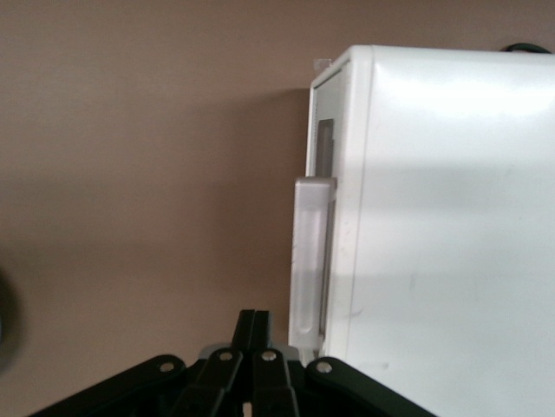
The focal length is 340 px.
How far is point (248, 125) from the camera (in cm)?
39.9
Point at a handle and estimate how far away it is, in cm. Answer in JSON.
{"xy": [310, 261], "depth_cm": 23.9}
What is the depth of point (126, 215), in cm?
41.4
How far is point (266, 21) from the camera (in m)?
0.374
